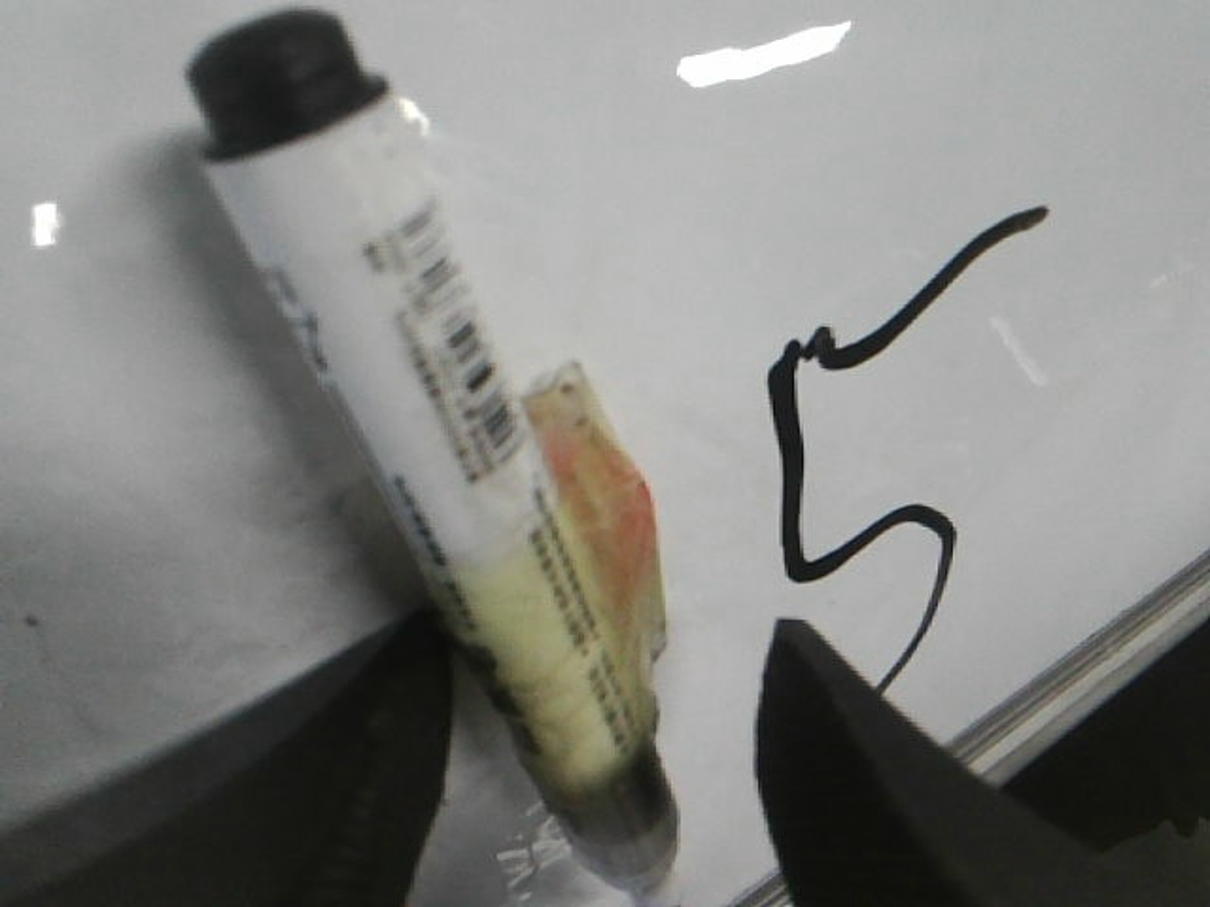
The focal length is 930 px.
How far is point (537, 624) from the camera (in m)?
0.10
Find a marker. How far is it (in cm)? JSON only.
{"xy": [316, 169], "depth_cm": 7.3}
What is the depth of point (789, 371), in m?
0.13
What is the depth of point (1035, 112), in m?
0.14
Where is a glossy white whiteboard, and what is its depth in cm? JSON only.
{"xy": [662, 227], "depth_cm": 11.3}
